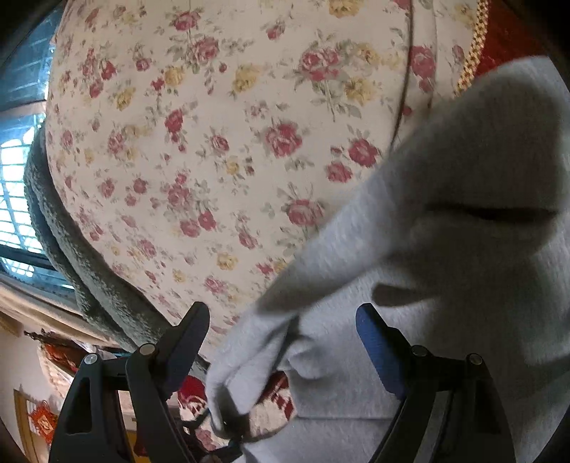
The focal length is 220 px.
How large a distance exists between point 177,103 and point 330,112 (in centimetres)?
13.7

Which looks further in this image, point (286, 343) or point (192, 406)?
point (192, 406)

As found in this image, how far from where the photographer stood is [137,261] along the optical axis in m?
0.30

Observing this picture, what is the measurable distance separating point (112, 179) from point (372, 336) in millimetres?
310

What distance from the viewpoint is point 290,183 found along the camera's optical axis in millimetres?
164

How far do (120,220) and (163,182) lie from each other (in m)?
0.12

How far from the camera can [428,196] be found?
0.399ft

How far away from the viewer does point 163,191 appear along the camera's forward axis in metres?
0.21

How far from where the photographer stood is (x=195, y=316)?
0.10m

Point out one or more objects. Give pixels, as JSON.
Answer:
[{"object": "pants", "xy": [249, 352]}]

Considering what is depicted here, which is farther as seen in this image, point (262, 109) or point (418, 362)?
point (262, 109)

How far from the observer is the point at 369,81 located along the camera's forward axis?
0.10m

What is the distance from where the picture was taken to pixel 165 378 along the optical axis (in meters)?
0.06

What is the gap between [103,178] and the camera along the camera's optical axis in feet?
0.67

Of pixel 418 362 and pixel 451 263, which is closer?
pixel 418 362

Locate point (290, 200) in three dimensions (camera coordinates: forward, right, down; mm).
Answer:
(172, 7, -36)

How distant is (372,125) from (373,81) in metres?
0.03

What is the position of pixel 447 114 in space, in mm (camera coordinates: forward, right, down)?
(93, 109, -87)
